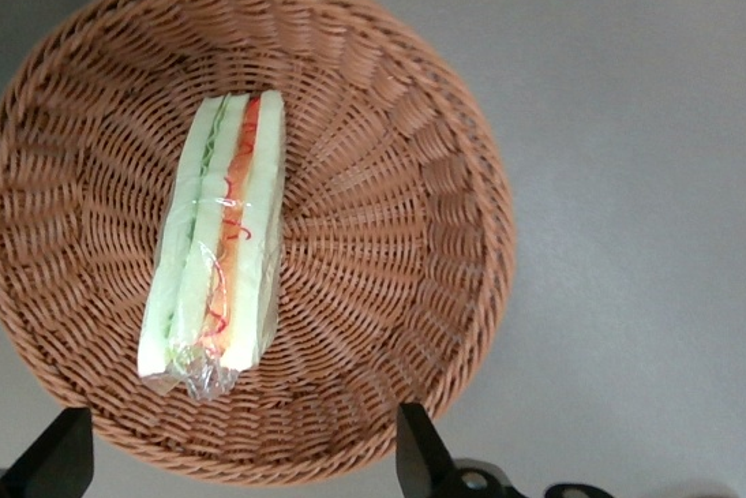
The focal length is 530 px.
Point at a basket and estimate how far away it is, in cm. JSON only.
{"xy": [426, 283], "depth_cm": 32.0}
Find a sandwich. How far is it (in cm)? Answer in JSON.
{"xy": [222, 249], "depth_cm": 24.2}
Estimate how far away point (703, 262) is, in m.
0.32
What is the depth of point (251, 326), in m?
0.23
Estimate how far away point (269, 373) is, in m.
0.35
